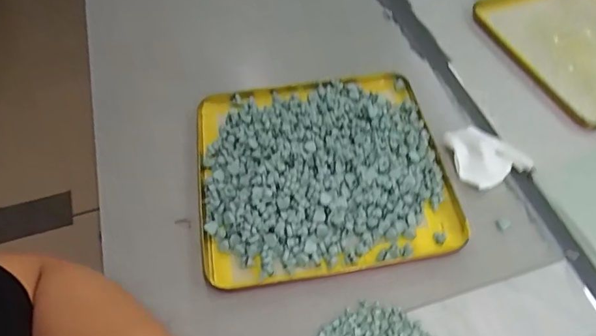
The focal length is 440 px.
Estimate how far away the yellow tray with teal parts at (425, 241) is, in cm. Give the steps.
Opposite edges: (200, 245), (462, 207)
Actual size ≈ 26.3 cm
Apparent size = sqrt((462 - 200)^2 + (245 - 207)^2) = 265 px
Distance = focal length * actual size / apparent size = 440 * 26.3 / 265 = 43.7 cm
